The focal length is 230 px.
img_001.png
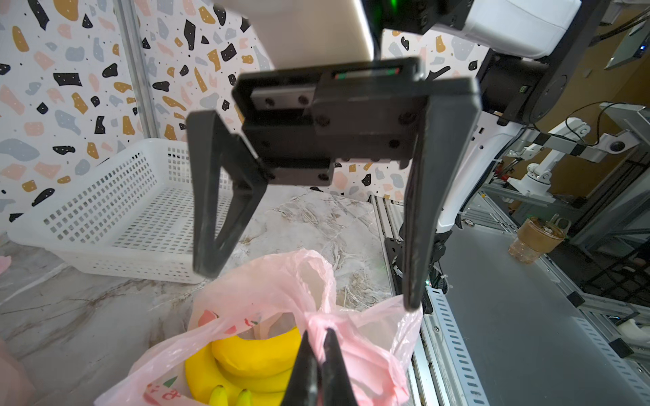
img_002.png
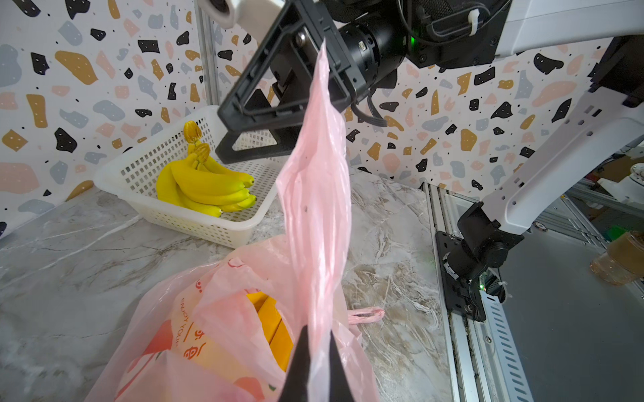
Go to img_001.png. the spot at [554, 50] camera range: 0.276 m
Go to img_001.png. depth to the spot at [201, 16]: 0.568 m
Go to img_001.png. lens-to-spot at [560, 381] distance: 0.415 m
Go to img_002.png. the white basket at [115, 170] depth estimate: 0.362 m
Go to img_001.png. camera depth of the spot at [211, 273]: 0.116 m
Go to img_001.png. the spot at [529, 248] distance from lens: 0.665 m
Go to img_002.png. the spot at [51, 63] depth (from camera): 0.368 m
